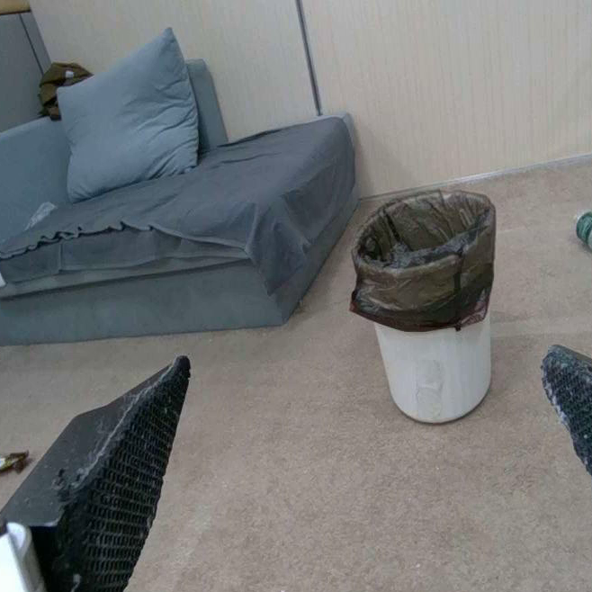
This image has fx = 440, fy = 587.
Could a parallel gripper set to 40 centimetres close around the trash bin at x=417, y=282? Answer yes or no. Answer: Yes.
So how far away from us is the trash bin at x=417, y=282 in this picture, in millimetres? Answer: 656 millimetres.
